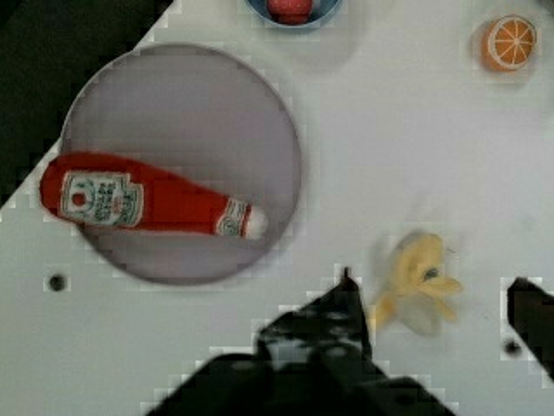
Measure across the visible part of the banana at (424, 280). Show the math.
Actual span ≈ 10.1 cm
Edges: (407, 324), (442, 238)
Span in the image = √((442 − 407)² + (324 − 238)²) = 93 px
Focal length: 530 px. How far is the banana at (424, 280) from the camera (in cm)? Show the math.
Distance from the camera = focal length × actual span / span in the image = 530 × 10.1 / 93 = 57.6 cm
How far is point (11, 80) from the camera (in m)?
1.28
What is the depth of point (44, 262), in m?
0.57
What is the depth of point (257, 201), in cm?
57.1
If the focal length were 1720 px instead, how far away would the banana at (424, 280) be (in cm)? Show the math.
Distance from the camera = focal length × actual span / span in the image = 1720 × 10.1 / 93 = 186.8 cm
